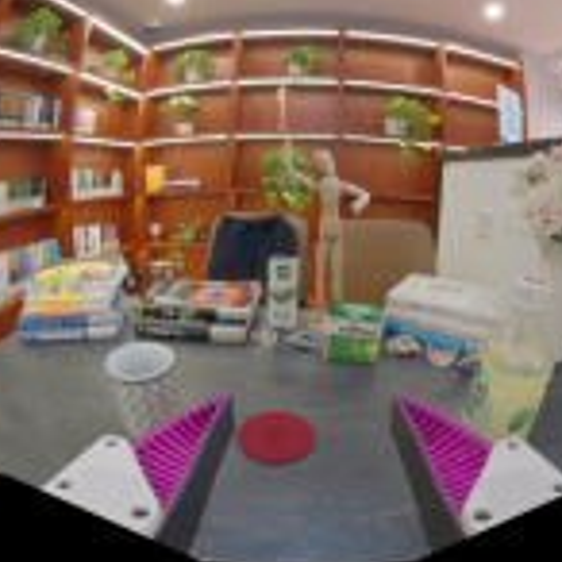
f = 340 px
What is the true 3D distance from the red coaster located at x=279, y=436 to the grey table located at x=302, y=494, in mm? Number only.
86
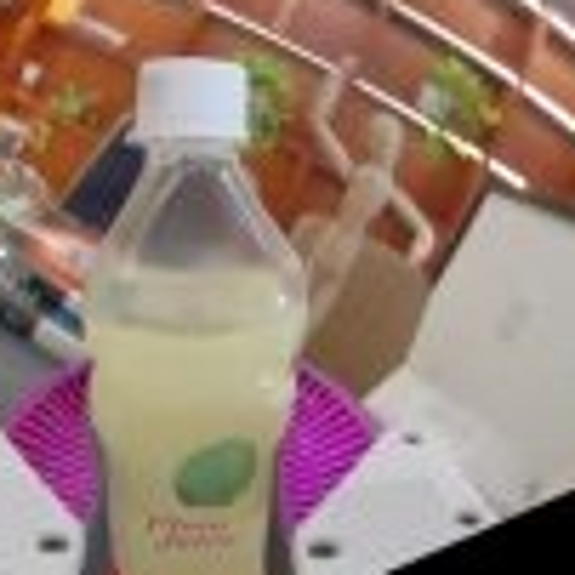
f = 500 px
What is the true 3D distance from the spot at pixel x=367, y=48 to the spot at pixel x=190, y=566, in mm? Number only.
2410
